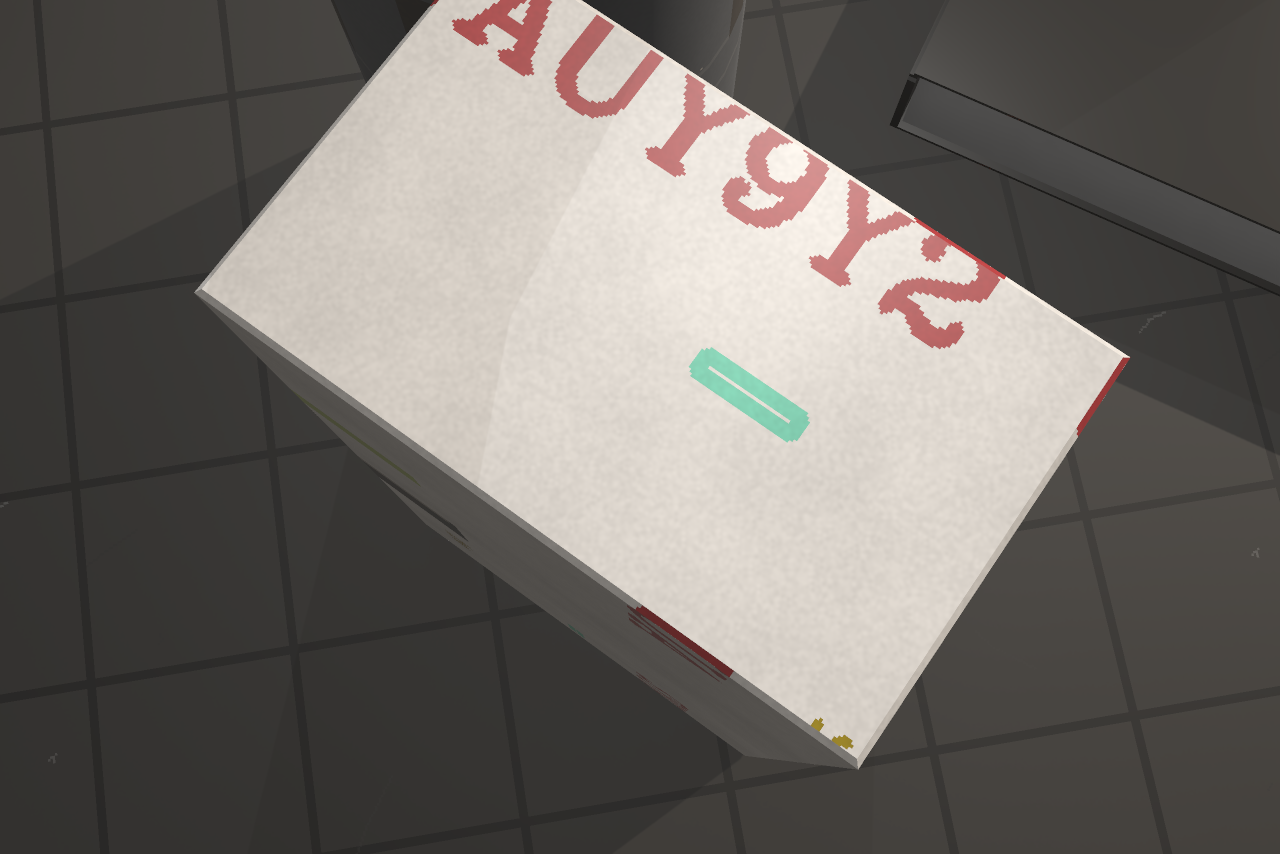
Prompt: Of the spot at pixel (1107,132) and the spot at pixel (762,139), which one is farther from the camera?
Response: The spot at pixel (1107,132)

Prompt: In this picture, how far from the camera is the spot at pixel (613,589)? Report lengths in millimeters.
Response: Approx. 153 mm

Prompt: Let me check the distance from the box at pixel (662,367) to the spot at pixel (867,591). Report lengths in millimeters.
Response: Approx. 34 mm

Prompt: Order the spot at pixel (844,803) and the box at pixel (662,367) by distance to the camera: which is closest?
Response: The box at pixel (662,367)

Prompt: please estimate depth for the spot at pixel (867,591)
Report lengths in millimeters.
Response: Approx. 152 mm

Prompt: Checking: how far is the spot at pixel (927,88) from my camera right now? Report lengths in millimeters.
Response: Approx. 332 mm

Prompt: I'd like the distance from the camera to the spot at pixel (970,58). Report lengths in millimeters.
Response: Approx. 325 mm

